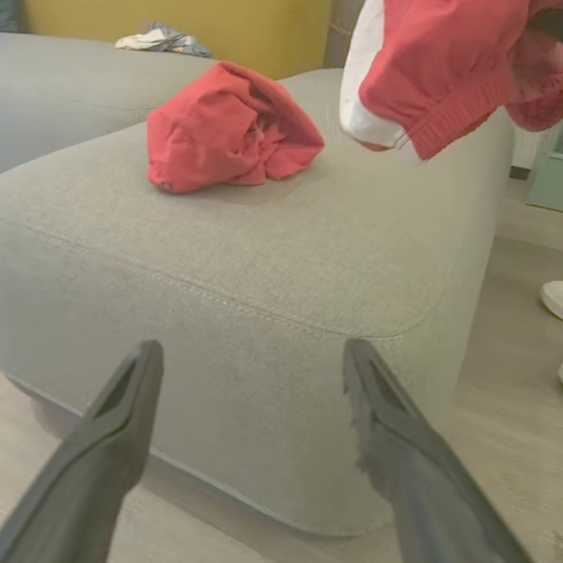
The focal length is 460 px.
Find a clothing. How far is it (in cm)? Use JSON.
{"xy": [232, 132], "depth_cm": 41.8}
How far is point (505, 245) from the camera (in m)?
1.204
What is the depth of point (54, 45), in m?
1.206
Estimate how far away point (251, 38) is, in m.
1.220
